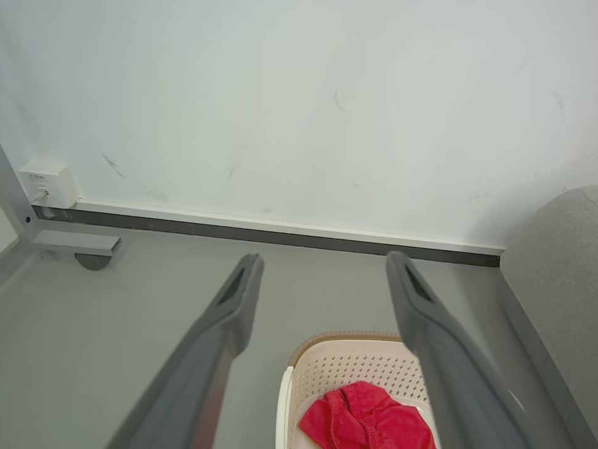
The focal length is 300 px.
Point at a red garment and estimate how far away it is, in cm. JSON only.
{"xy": [366, 424], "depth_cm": 46.3}
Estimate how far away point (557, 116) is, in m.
0.597
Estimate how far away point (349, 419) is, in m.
0.460
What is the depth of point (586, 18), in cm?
49.1
